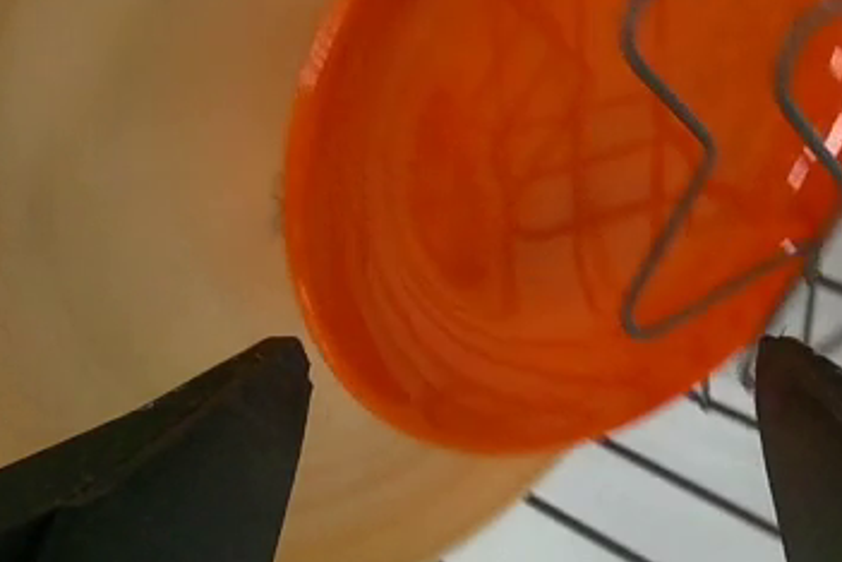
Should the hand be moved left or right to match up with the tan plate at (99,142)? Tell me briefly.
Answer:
To grasp the tan plate at (99,142), the jaws have to slide left.
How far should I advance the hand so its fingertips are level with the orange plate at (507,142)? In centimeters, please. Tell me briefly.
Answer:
Along the tool axis, the orange plate at (507,142) sits beyond the tool tip by 4.8cm.
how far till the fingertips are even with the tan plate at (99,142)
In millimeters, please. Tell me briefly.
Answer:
The approach-axis offset between the TCP and the tan plate at (99,142) is 23mm.
